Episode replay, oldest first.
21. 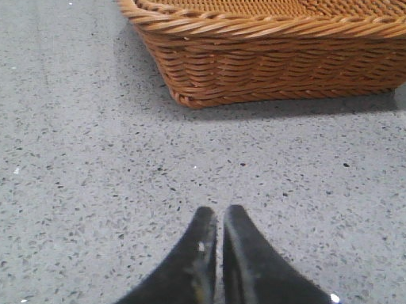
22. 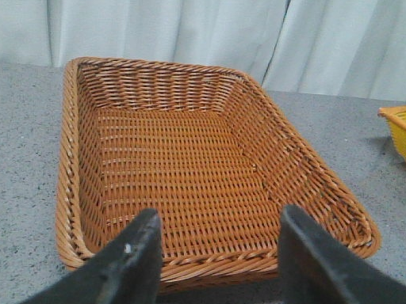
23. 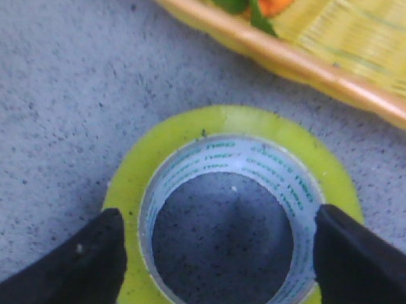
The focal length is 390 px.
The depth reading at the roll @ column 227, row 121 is one hundred seventy-two millimetres.
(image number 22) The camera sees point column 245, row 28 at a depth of five hundred ninety-three millimetres.
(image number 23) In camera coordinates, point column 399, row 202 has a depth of two hundred twenty-three millimetres.
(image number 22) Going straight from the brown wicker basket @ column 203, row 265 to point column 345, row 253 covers one hundred seventy-five millimetres.
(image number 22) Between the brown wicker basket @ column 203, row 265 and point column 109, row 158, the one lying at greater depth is point column 109, row 158.
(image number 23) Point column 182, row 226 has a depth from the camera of two hundred eight millimetres.
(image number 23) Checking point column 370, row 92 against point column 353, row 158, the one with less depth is point column 370, row 92.
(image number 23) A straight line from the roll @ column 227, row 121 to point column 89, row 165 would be eighty-eight millimetres long.
